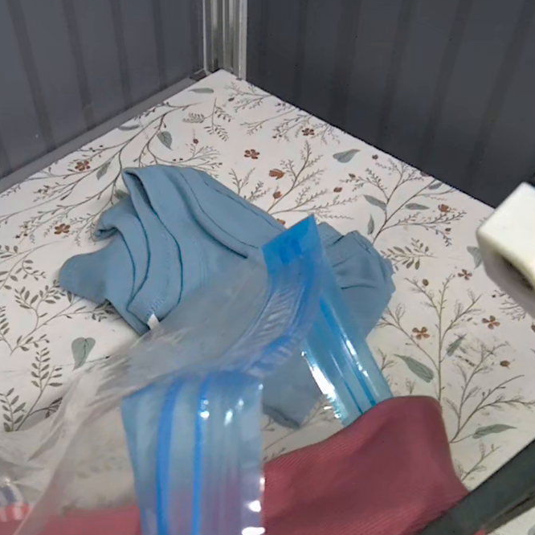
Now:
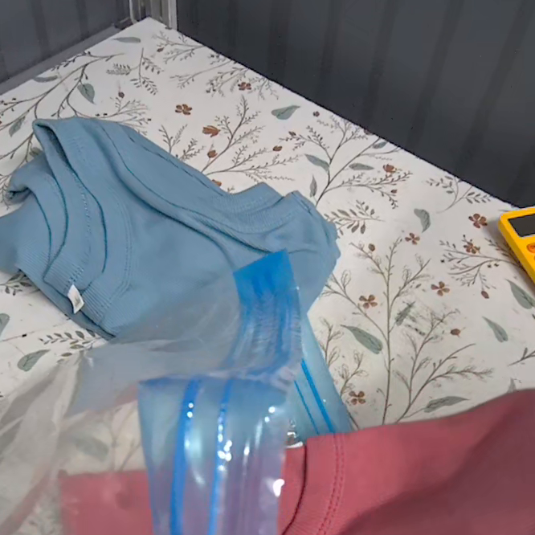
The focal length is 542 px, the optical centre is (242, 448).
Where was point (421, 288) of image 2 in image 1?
[472, 322]
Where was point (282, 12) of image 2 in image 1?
[345, 63]
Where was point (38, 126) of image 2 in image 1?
[126, 173]
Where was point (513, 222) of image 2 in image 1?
out of view
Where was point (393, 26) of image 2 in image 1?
[450, 76]
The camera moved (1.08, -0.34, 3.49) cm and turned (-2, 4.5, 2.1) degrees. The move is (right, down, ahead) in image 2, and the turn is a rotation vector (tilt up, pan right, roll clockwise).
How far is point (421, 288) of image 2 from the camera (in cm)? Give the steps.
In image 1: (472, 322)
Lens distortion: small, but non-square pixels can throw off triangulation
Depth by eye ≈ 42.9 cm
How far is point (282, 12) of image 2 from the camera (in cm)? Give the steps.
In image 1: (345, 63)
Lens distortion: small, but non-square pixels can throw off triangulation
Depth by eye ≈ 55.0 cm
